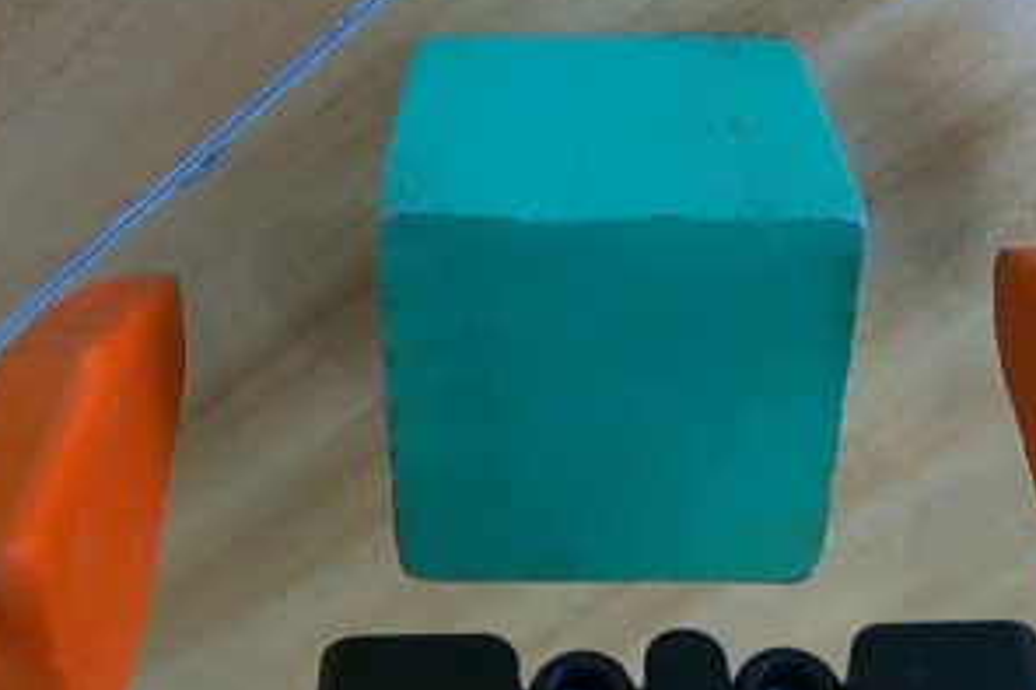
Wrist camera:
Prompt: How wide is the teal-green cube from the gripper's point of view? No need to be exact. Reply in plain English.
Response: The teal-green cube has a width of 4cm.

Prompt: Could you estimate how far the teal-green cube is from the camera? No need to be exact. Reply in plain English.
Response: The distance from the camera to the teal-green cube is 12cm.

